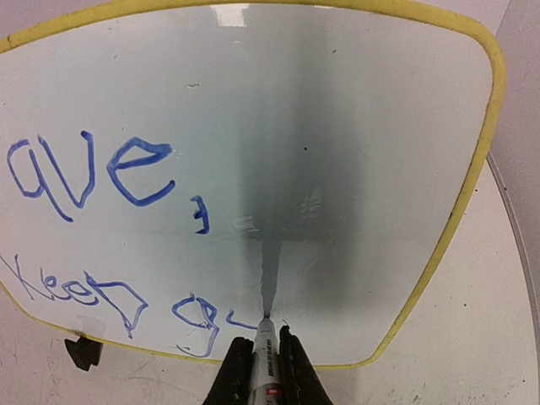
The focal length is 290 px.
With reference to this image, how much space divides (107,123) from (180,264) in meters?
0.069

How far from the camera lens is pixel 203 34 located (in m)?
0.071

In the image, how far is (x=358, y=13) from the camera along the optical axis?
0.065 metres

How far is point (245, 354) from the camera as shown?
7.7 centimetres

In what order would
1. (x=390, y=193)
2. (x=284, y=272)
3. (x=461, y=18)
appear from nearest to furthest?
1. (x=461, y=18)
2. (x=390, y=193)
3. (x=284, y=272)

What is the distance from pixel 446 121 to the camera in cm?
8.1

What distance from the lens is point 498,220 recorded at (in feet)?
0.874

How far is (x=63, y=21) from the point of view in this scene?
6.7 centimetres

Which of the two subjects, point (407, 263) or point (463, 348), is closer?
point (407, 263)

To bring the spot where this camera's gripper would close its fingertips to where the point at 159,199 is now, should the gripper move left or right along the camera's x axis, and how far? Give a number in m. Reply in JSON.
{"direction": "left", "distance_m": 0.041}

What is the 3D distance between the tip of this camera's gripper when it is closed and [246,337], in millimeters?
73

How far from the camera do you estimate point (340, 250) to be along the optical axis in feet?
0.376

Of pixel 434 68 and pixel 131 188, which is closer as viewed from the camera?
pixel 434 68

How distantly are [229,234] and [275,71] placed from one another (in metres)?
0.064

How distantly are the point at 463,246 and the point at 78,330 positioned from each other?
1.211 ft

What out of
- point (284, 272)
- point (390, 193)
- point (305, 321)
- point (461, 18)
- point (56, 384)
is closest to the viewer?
point (461, 18)

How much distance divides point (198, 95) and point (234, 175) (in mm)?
30

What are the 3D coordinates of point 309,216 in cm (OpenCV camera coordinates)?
(1.7, 0.6, 10.6)

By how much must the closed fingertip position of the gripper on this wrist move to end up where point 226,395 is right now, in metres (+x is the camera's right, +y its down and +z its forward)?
(-0.011, -0.005, -0.036)

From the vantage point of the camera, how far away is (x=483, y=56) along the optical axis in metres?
0.066

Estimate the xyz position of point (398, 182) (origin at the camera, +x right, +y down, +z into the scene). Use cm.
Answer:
(4.8, -0.7, 9.5)

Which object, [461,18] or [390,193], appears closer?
[461,18]

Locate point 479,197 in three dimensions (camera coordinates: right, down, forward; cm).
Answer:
(26.1, -0.4, 28.5)

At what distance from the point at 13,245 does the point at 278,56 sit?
18.1cm

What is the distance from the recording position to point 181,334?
0.539 ft

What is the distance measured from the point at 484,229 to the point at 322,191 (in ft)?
0.930

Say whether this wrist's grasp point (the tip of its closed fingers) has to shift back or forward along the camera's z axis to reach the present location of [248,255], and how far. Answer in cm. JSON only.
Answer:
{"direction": "forward", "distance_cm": 2.5}
